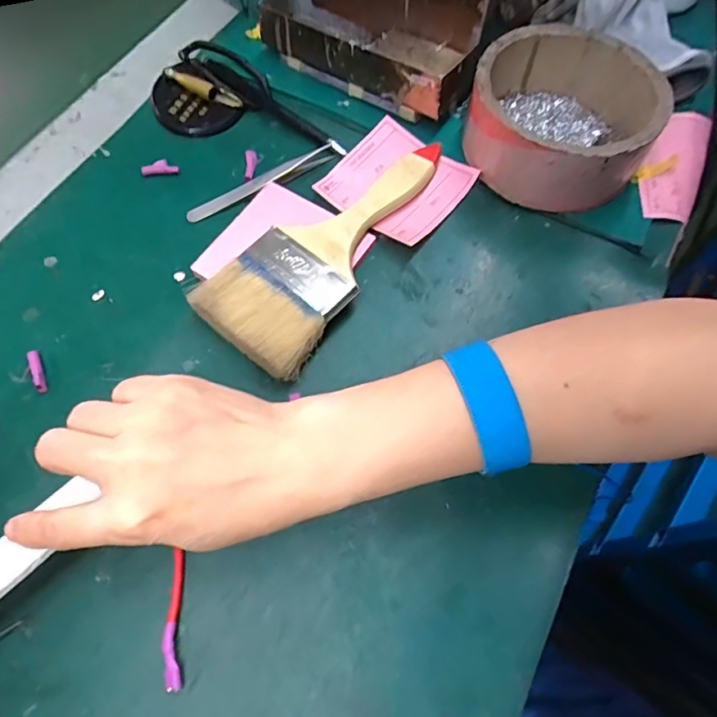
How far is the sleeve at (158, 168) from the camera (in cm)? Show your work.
Edges: (140, 169), (178, 166)
True span across the view ≈ 2.7 cm
Apparent span = √((178 - 140)² + (169 - 166)²) = 38 px
Focal length ≈ 500 px
Distance = focal length · true span / apparent span = 500 · 2.7 / 38 = 35.5 cm
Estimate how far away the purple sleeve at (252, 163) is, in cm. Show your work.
Edges: (251, 149), (250, 180)
True span across the view ≈ 2.2 cm
Apparent span = √((251 - 250)² + (180 - 149)²) = 31 px
Distance = focal length · true span / apparent span = 500 · 2.2 / 31 = 35.5 cm
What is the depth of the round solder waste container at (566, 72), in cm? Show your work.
Edges: (466, 115), (672, 114)
True span across the view ≈ 14.3 cm
Apparent span = √((672 - 466)² + (115 - 114)²) = 206 px
Distance = focal length · true span / apparent span = 500 · 14.3 / 206 = 34.7 cm
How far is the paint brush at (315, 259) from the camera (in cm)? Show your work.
Edges: (439, 143), (260, 367)
True span across the view ≈ 18.3 cm
Apparent span = √((439 - 260)² + (367 - 143)²) = 287 px
Distance = focal length · true span / apparent span = 500 · 18.3 / 287 = 31.9 cm
